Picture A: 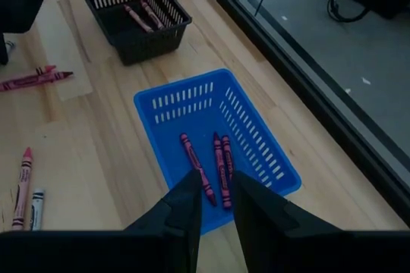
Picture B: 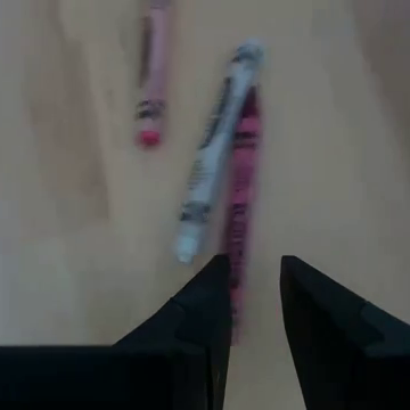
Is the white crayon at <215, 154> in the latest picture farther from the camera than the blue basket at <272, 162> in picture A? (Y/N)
N.

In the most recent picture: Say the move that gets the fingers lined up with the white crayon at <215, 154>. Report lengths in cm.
Left 1.4cm; up 2.7cm.

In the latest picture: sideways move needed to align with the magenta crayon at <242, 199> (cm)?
Left 0.4cm.

